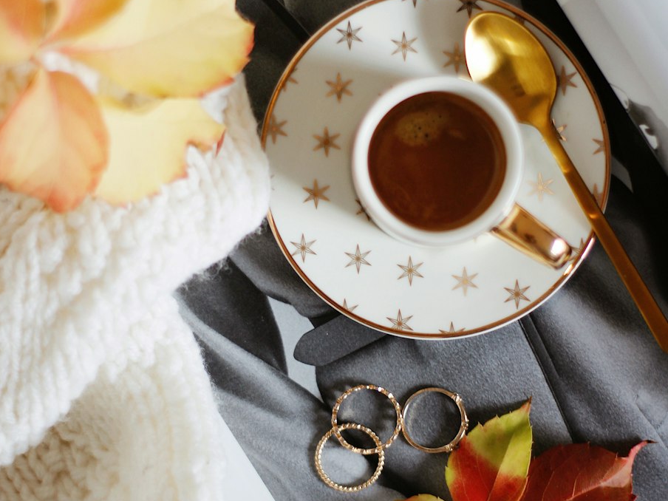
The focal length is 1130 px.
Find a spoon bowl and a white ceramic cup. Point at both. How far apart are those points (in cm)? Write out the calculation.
Spoon bowl: pixel (512, 66), depth ≈ 36.9 cm
White ceramic cup: pixel (499, 202), depth ≈ 36.0 cm
Offset across the image ≈ 4.6 cm
Depth offset = 36.9 - 36.0 = 0.9 cm
Distance = √(offset across the image² + depth offset²) = √(4.6² + 0.9²) = 4.7 cm
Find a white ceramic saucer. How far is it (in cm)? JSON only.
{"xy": [332, 198], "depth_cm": 37.7}
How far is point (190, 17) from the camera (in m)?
0.295
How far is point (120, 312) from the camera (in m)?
0.338
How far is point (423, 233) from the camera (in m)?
0.364
